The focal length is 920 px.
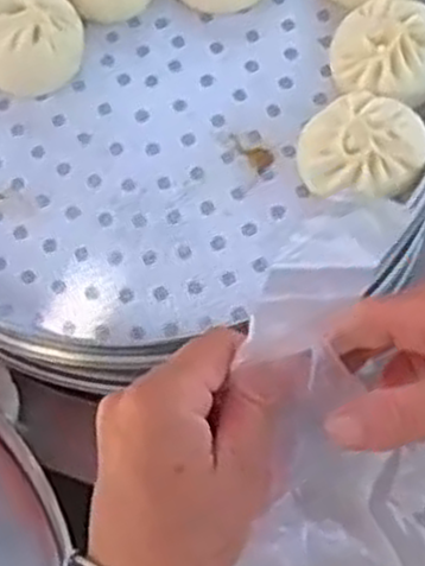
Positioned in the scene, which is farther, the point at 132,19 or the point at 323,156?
the point at 132,19

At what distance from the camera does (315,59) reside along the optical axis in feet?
2.21

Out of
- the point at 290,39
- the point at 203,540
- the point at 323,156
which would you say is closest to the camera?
the point at 203,540

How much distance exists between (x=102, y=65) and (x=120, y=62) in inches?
0.53

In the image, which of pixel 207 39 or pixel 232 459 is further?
pixel 207 39

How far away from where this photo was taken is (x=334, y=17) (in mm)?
683

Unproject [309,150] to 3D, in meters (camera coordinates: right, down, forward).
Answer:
(0.067, -0.091, 0.630)

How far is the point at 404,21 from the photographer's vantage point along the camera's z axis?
0.62 m

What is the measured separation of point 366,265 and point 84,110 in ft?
1.23

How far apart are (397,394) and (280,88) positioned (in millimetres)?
356

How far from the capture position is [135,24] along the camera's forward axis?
0.70 metres

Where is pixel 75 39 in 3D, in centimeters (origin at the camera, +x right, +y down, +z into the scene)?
(-9.9, -17.6, 66.5)

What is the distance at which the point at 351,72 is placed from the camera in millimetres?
638

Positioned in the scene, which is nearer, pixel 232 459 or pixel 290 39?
pixel 232 459

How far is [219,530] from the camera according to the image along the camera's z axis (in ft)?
1.14

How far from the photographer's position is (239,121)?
2.183 feet

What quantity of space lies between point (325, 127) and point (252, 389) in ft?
0.97

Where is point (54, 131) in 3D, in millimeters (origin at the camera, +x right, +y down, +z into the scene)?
(-115, -111, 672)

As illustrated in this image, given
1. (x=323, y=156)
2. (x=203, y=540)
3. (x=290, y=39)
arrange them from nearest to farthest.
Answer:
(x=203, y=540) → (x=323, y=156) → (x=290, y=39)

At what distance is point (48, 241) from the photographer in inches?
25.42

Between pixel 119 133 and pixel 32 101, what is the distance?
71mm

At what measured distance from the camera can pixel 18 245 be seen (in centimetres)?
64.6

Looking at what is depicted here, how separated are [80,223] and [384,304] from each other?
0.32 m
